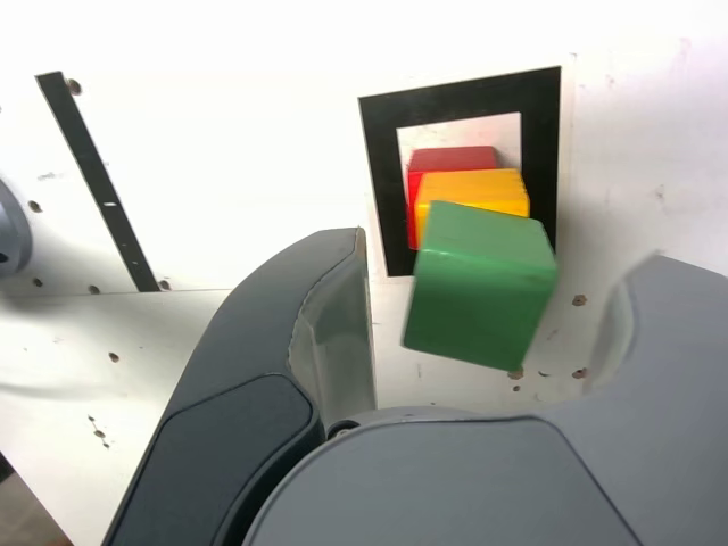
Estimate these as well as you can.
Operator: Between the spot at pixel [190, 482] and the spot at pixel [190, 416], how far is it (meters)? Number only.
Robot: 0.012
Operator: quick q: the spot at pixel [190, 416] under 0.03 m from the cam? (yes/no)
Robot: No
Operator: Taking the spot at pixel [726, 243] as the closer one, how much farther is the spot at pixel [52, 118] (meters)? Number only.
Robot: 0.045
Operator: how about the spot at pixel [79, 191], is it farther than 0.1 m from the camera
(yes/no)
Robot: Yes
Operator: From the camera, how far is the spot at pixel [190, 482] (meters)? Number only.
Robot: 0.061
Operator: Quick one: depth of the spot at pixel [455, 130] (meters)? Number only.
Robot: 0.226
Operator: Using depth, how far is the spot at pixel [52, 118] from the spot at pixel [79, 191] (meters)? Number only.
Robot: 0.047
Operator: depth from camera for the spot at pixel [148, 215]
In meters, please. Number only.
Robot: 0.291
